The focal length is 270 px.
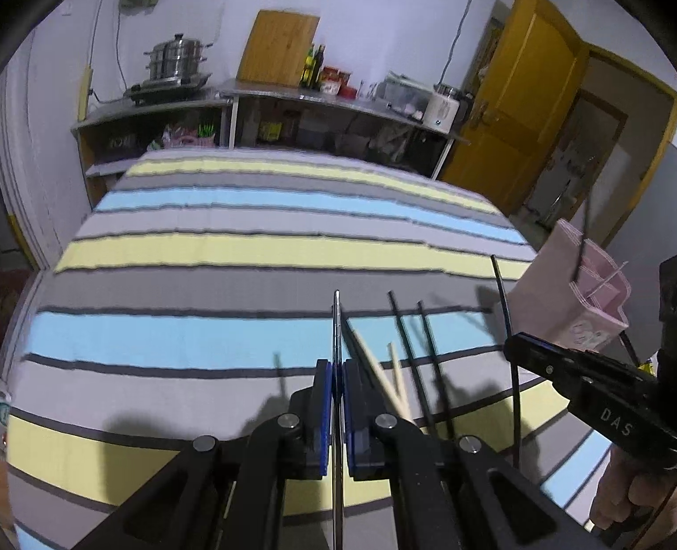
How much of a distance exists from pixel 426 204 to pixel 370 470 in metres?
0.443

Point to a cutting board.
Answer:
[277, 47]

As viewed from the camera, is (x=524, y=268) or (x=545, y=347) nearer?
(x=545, y=347)

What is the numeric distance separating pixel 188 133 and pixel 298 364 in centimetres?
110.8

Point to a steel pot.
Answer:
[176, 63]

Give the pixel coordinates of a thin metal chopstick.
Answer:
[337,324]

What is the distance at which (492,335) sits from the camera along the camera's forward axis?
260mm

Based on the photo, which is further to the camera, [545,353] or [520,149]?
[520,149]

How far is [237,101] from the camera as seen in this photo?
84.4cm

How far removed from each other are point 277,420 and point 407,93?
1.520 m

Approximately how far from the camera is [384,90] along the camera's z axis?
126.3cm

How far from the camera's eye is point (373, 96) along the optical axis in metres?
1.294

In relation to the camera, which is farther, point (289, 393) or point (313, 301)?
point (313, 301)

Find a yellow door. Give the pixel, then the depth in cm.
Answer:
[518, 112], 113.4 cm

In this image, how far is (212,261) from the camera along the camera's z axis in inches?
9.33

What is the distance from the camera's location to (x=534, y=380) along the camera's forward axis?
229 mm

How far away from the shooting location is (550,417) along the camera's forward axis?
0.644ft

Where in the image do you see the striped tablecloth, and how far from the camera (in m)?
(209, 253), 0.242 m

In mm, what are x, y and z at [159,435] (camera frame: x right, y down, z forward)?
(-117, 101, 124)

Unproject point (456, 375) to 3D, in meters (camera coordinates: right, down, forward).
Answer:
(0.105, 0.088, 0.213)

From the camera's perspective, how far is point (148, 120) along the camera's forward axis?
0.831 meters

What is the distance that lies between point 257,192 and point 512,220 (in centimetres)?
321.5
